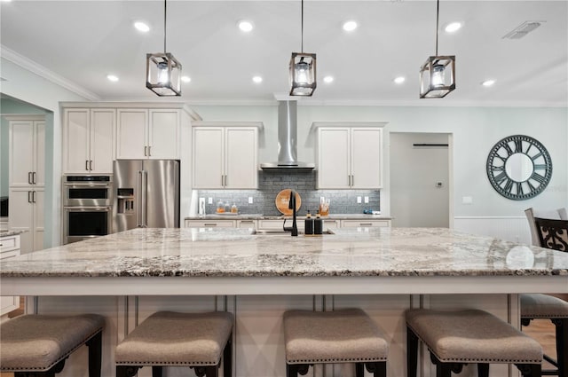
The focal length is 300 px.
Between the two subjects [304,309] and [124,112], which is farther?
[124,112]

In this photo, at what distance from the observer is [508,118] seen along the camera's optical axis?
5332mm

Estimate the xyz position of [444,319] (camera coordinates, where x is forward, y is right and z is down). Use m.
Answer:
(1.35, 0.71, 0.58)

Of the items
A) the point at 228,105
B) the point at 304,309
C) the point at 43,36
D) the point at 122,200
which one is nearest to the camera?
the point at 304,309

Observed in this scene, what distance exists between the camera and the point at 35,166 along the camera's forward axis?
4.39 m

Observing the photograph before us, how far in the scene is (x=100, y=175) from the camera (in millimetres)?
4273

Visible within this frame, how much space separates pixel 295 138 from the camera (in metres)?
4.94

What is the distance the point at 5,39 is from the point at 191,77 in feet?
6.24

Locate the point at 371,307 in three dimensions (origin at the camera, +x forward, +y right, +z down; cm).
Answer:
(159, 46, 62)

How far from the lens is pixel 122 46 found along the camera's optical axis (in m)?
3.29

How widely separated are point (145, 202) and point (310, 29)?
3.02 meters

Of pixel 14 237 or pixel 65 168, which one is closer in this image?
pixel 14 237

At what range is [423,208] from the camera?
6.84 metres

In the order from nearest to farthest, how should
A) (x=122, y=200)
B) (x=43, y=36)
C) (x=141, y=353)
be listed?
(x=141, y=353)
(x=43, y=36)
(x=122, y=200)

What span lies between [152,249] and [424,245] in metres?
1.56

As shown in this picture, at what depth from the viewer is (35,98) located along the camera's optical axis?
3777 mm

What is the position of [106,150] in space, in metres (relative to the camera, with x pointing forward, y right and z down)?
(4.29, -2.49, -0.54)

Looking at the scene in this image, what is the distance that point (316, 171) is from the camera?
5.07 m

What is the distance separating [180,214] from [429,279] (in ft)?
12.0

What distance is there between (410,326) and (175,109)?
13.1 feet

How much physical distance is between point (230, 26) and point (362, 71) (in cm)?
188

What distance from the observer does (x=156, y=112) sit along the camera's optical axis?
4312 millimetres

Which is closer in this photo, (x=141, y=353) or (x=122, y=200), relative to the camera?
(x=141, y=353)
